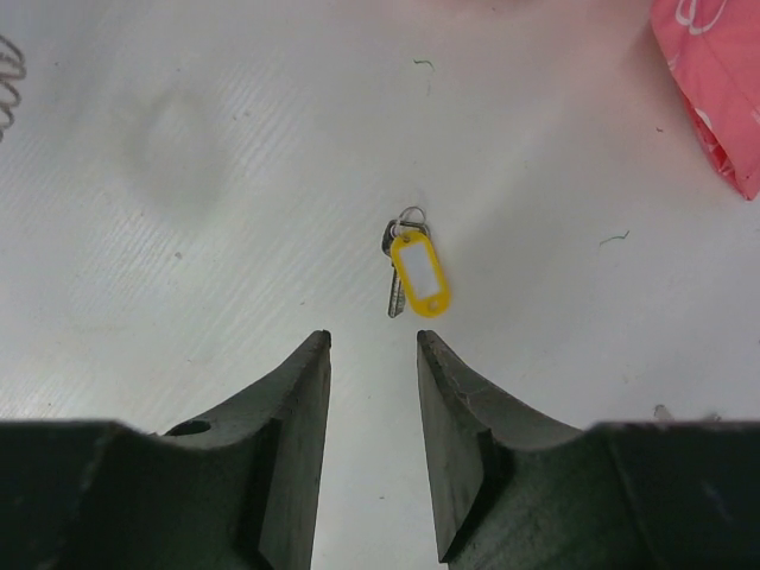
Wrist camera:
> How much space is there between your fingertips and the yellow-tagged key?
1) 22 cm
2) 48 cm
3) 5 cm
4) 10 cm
4
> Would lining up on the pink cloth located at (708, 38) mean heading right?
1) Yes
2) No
1
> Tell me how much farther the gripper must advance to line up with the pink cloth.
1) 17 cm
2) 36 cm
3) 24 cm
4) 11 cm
4
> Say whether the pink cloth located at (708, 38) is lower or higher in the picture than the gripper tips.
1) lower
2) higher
2
